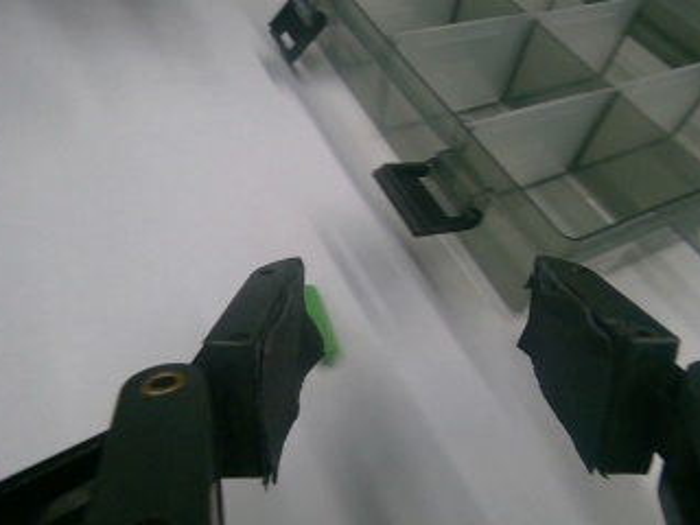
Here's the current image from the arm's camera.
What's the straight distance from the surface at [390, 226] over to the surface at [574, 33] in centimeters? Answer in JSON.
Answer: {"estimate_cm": 12.1}
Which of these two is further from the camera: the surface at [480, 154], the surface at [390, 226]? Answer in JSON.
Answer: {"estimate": "surface at [390, 226]"}
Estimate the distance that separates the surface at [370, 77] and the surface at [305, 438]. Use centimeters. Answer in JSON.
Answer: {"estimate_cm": 13.4}
